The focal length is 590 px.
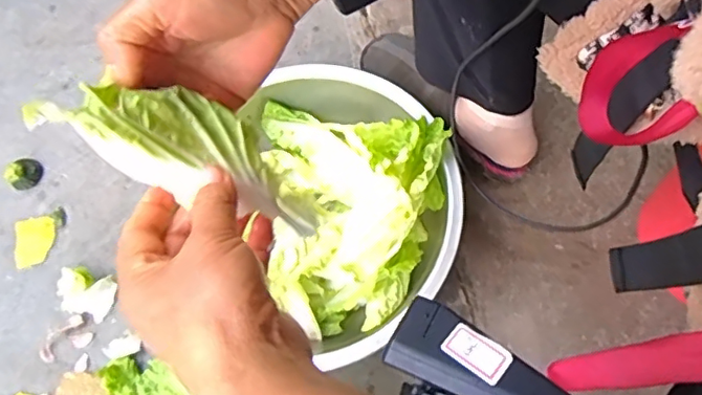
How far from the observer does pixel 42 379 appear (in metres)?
0.709

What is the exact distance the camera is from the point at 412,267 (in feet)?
2.152

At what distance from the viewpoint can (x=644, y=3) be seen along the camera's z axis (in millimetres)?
363

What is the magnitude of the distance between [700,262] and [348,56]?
590 mm

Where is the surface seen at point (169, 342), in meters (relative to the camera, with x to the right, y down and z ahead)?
(-0.072, 0.057, 0.250)

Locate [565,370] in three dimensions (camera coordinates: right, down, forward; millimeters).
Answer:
(174, 139, 469)

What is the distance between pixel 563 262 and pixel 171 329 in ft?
1.778

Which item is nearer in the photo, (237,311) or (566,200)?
(237,311)

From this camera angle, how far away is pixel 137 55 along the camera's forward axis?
31.2 cm

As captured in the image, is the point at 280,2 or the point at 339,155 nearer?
the point at 280,2

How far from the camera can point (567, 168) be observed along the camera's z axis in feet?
2.356

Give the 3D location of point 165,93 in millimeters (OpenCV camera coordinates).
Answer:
(-98, -56, 321)

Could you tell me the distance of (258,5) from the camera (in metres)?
0.329

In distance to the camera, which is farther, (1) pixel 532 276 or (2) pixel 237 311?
(1) pixel 532 276

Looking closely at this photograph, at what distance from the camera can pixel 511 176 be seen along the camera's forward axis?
0.714 m

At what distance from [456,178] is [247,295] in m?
0.429

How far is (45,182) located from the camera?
31.92 inches

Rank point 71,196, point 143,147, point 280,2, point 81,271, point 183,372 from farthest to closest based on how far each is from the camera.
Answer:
point 71,196, point 81,271, point 280,2, point 143,147, point 183,372

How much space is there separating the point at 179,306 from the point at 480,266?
0.498 m

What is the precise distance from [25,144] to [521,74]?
648mm

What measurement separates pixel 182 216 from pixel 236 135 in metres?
0.053

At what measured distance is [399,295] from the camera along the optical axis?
64.5 centimetres

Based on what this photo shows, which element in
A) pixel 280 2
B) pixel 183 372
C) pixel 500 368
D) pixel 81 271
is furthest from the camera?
pixel 81 271
